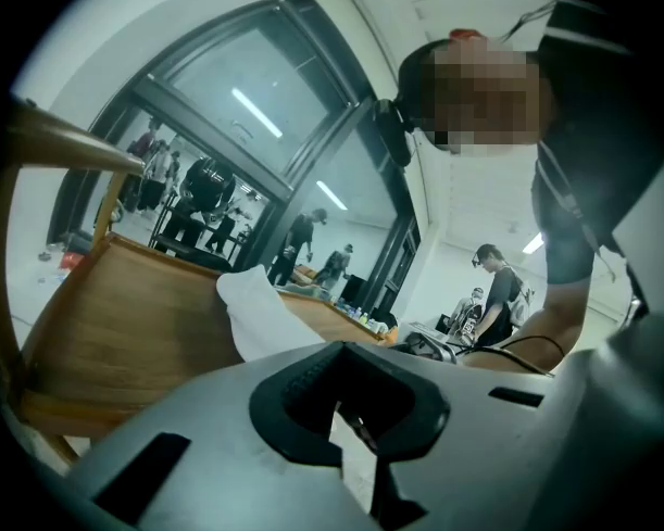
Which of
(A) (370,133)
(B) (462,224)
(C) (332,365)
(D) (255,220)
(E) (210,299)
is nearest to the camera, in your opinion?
(C) (332,365)

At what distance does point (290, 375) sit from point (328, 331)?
0.335 m

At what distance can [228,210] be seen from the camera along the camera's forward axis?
725 mm

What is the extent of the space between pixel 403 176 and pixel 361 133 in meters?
0.630

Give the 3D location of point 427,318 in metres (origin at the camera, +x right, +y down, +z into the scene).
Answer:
(1.909, 1.079, 2.900)

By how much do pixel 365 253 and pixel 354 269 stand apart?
0.830 feet

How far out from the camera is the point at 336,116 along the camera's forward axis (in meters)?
0.819

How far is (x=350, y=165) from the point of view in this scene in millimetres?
1348

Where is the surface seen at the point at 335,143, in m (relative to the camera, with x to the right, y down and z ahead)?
(0.013, -0.707, 0.819)

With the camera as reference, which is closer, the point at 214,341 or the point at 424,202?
the point at 214,341

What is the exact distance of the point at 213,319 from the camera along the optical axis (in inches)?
7.58

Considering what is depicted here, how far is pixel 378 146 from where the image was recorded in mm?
1345

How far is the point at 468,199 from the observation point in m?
2.066

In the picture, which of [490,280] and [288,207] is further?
[490,280]

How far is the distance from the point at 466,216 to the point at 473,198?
531 mm

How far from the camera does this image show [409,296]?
265.3 centimetres

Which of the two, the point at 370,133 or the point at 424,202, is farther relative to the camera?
the point at 424,202

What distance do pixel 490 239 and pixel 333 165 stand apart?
3433 millimetres

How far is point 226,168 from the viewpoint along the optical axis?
619 millimetres

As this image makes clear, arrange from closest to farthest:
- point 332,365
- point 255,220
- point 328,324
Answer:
point 332,365
point 328,324
point 255,220

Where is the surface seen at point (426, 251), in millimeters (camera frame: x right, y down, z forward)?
(1738, -260, 2737)

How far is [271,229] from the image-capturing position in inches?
30.56

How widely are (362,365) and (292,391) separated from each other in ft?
0.132
